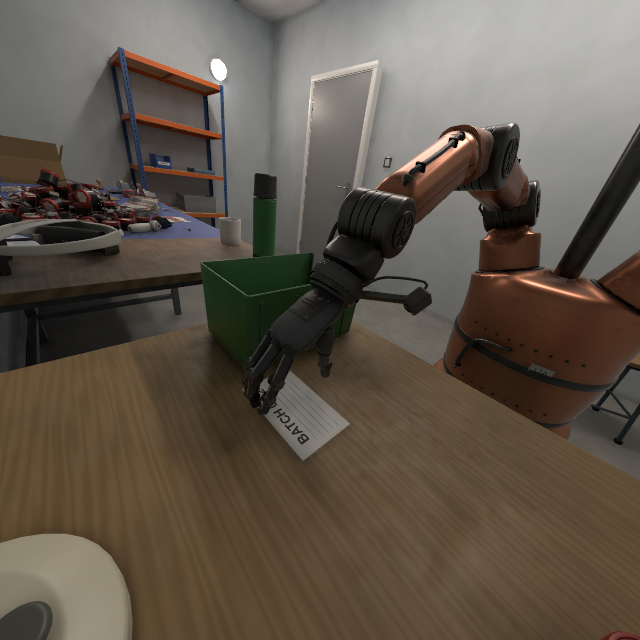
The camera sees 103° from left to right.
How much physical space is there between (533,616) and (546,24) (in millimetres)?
2804

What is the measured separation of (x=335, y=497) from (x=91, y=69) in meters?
3.881

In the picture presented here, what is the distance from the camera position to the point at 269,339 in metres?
0.270

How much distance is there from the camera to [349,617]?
17.2 centimetres

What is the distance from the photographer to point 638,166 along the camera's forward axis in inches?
20.71

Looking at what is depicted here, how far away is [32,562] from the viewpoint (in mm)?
159

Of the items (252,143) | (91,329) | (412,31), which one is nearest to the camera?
(91,329)

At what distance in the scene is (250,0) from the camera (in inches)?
108.81

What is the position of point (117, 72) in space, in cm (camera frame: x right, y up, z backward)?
(-196.0, 239.5, -244.8)

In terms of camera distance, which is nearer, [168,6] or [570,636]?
[570,636]

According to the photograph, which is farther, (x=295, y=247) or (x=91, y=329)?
(x=295, y=247)

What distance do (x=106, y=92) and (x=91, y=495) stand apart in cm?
375.4

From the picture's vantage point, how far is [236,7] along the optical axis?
9.302ft

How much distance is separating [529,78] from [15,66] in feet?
12.926

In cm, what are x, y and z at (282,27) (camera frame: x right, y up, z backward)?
(-45.3, 353.0, -305.3)

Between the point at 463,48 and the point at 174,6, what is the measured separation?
281.8cm

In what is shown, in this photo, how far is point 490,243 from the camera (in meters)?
0.671

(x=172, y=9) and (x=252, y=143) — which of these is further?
(x=252, y=143)

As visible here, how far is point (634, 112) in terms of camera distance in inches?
56.48

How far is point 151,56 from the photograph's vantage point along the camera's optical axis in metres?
2.555

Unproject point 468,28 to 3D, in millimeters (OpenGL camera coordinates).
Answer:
(1089, 2137, -1854)

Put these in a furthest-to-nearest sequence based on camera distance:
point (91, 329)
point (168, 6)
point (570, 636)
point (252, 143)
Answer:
point (252, 143), point (168, 6), point (91, 329), point (570, 636)

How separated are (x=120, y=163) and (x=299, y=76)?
2296mm
